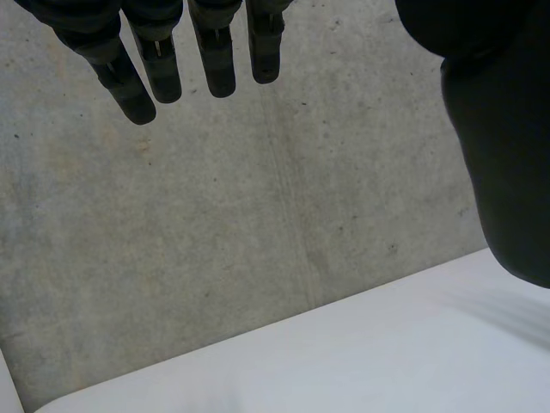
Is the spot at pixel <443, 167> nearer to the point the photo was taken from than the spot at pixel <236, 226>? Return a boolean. False
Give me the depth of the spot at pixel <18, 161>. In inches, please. 22.7
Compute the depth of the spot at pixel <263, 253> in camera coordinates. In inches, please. 27.4
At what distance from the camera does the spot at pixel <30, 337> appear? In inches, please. 23.6
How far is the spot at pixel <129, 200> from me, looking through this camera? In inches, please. 24.6
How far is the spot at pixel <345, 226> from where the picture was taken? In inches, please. 29.0
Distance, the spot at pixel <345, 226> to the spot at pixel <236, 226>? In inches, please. 9.4
